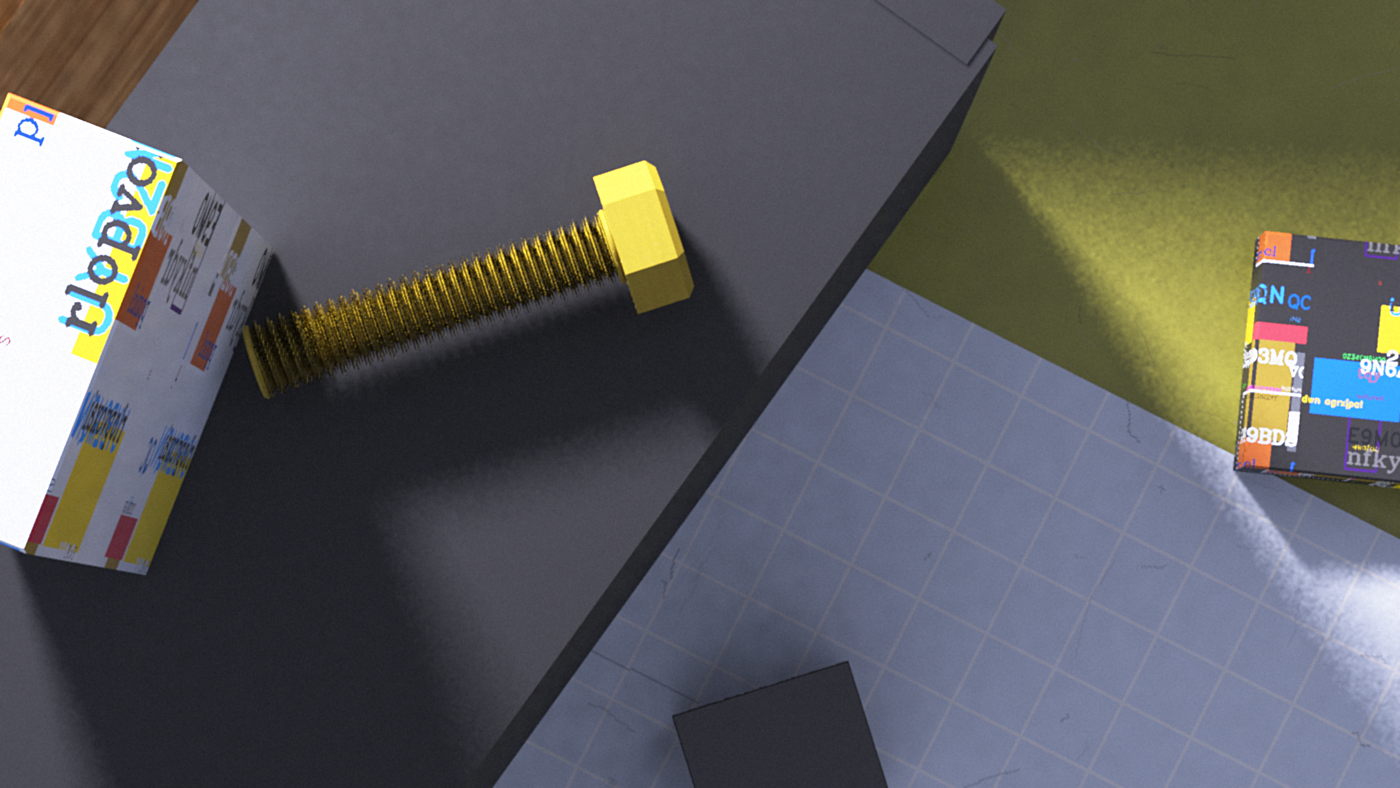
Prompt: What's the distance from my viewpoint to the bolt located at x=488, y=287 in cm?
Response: 114.5 centimeters.

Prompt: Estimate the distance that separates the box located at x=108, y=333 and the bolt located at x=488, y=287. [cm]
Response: 19.5 centimeters.

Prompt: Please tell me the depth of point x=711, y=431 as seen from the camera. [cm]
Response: 116.5 centimeters.

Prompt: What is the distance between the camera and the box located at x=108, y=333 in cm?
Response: 96.3 centimeters.

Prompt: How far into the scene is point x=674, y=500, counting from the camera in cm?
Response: 119.4 centimeters.

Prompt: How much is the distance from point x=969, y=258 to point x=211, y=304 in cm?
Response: 37.1 centimeters.

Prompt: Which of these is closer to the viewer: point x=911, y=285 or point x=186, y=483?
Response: Point x=186, y=483.

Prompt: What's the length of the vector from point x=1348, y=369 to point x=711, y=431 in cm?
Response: 28.3 centimeters.

